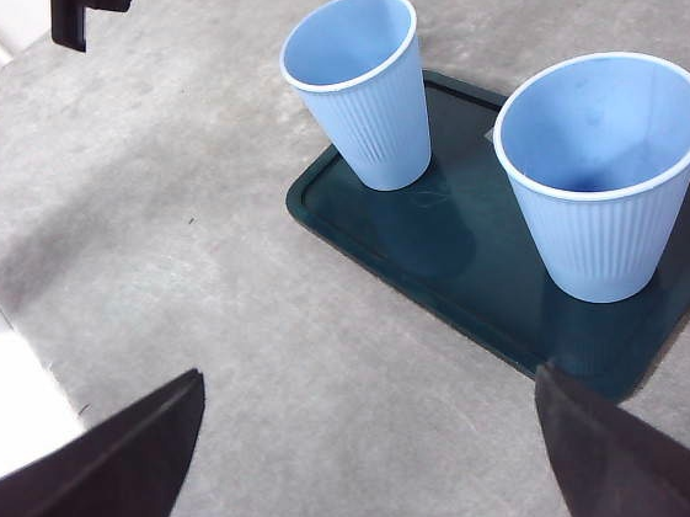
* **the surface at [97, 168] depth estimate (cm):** 54.6
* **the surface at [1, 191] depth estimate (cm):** 58.5
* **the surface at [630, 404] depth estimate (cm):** 26.7
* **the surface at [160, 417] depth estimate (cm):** 10.2
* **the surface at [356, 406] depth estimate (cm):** 31.7
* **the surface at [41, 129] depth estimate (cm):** 62.7
